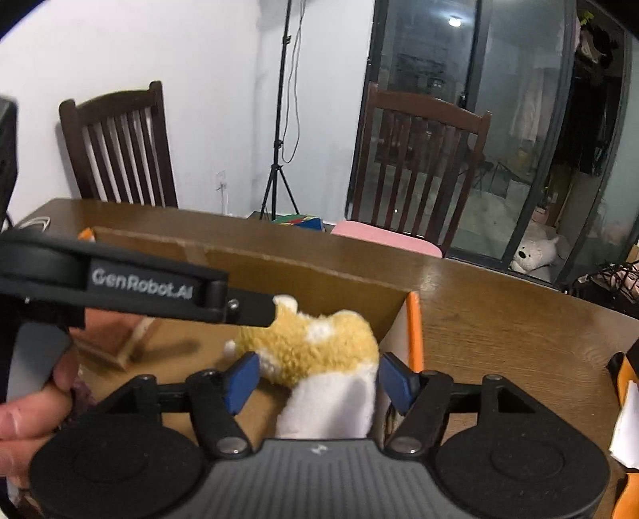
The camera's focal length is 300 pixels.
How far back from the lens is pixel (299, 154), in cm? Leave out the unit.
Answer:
157.2
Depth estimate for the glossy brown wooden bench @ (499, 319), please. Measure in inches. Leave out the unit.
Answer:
11.9
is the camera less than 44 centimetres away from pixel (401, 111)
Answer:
No.
